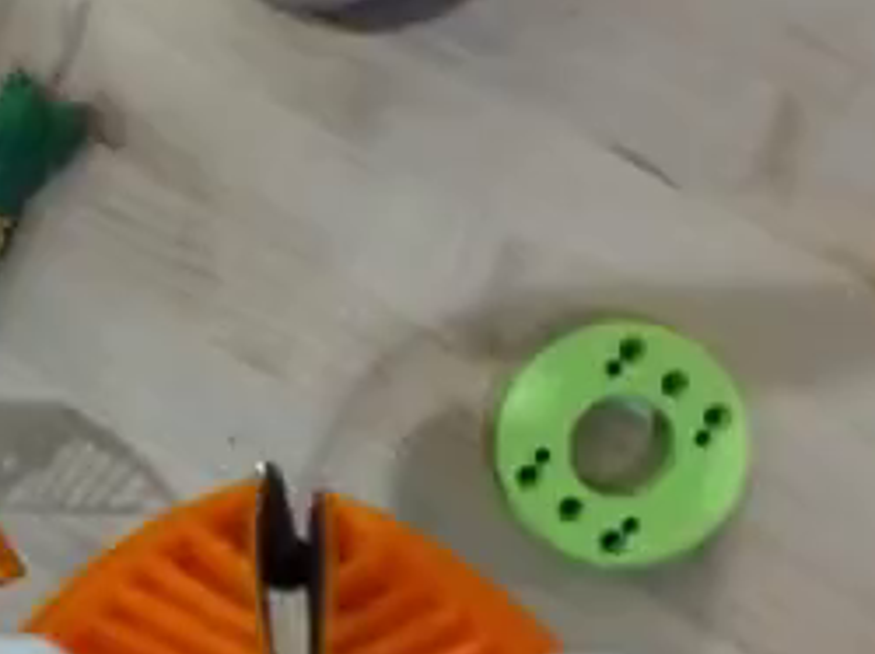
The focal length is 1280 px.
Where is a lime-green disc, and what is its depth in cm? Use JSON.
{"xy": [631, 361], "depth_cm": 46.4}
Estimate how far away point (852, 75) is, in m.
0.457
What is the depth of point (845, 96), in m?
0.458
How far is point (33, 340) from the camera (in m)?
0.509
